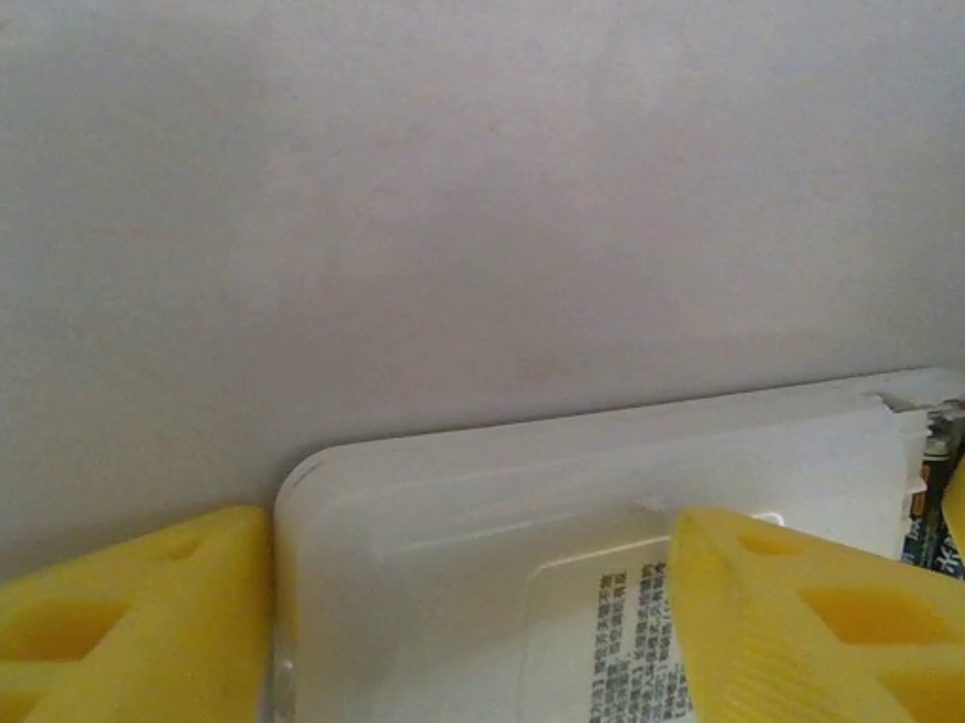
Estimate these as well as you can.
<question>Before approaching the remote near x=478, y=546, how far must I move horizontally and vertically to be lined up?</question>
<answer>right 0.0 in, up 0.2 in</answer>
